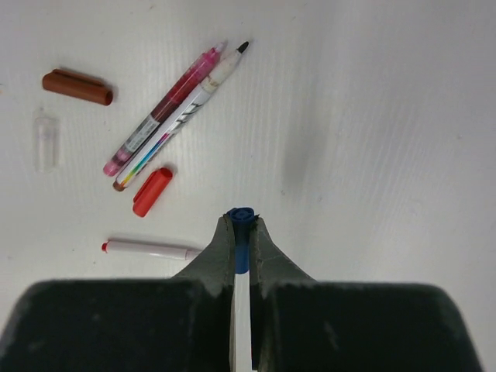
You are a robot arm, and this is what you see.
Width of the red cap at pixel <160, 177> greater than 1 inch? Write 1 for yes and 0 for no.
0

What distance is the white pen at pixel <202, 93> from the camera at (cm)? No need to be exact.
18 centimetres

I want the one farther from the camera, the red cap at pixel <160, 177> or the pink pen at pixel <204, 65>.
the red cap

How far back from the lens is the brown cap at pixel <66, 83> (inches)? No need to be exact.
7 inches

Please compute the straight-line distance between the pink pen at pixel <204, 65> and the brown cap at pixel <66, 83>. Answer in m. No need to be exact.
0.09 metres

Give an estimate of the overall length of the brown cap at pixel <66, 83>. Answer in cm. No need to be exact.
4 centimetres

